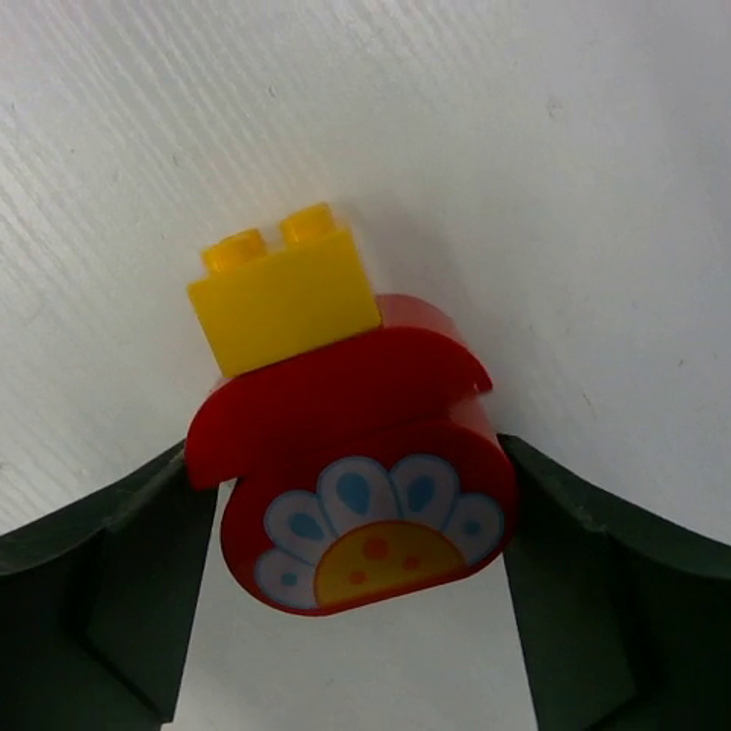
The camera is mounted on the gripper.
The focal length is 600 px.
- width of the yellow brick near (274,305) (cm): 3
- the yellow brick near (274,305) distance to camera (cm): 11
